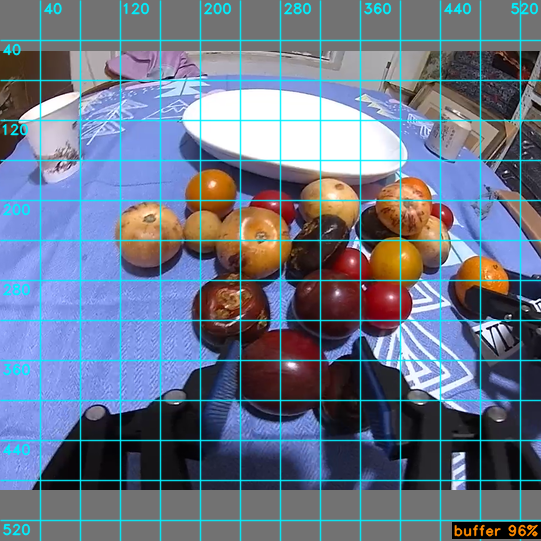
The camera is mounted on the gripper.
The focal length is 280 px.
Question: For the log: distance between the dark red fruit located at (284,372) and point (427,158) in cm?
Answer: Approximately 42.4 cm.

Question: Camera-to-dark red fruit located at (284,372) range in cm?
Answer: Approximately 10.4 cm.

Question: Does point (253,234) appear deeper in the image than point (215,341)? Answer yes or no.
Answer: Yes.

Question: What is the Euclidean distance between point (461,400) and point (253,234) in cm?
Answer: Approximately 16.4 cm.

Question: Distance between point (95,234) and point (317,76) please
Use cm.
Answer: Approximately 147.0 cm.

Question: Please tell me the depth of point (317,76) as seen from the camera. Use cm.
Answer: Approximately 119.4 cm.

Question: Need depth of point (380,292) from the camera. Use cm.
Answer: Approximately 14.8 cm.

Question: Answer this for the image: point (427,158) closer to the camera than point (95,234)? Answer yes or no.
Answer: No.

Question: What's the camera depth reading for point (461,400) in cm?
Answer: Approximately 12.7 cm.

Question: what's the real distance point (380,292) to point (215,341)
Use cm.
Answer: Approximately 9.4 cm.

